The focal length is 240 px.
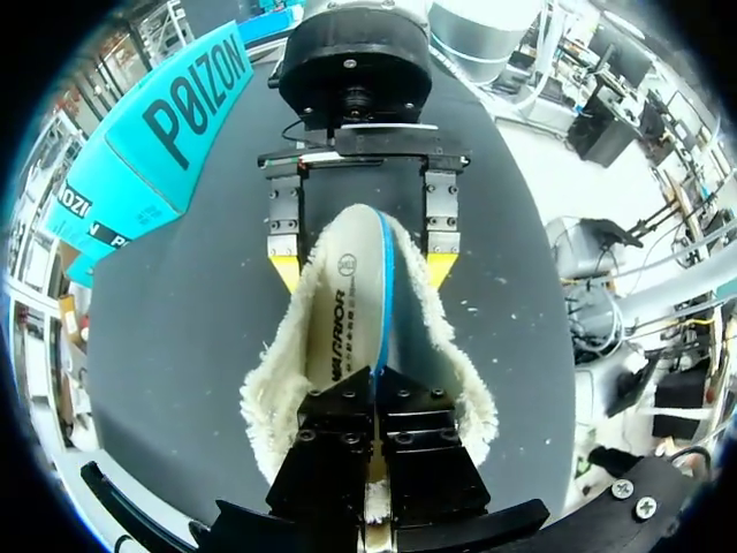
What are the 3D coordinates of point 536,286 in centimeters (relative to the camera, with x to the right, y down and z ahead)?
(14.1, 0.3, 18.1)

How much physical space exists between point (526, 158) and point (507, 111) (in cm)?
43.8

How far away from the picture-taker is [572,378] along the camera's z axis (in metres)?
0.154

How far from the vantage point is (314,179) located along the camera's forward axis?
0.216 metres

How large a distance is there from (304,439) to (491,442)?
0.521 feet

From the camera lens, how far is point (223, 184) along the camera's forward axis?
0.224 m

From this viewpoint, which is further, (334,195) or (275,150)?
(275,150)

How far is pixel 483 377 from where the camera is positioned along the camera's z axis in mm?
161

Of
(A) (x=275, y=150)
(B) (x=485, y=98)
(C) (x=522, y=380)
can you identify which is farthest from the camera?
(B) (x=485, y=98)

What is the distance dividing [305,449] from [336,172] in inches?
8.86

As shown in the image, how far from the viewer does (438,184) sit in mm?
137

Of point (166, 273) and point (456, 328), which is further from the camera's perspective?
point (166, 273)

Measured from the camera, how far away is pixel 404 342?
16.0cm

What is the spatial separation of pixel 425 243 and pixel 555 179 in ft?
5.337

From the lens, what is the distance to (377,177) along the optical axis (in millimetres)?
214

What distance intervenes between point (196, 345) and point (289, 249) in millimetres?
137

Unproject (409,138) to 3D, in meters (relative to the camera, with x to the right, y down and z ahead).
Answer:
(0.020, -0.084, 0.124)

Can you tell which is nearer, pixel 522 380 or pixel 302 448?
pixel 302 448

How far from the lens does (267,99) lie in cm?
27.8

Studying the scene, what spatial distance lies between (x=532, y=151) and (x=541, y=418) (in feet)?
5.620

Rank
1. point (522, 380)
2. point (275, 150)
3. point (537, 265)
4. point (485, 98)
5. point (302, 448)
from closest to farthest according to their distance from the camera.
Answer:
point (302, 448) < point (522, 380) < point (537, 265) < point (275, 150) < point (485, 98)

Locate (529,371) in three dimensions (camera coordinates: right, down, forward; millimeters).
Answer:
(125, 72, 160)

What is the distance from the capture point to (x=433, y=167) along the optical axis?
0.434ft
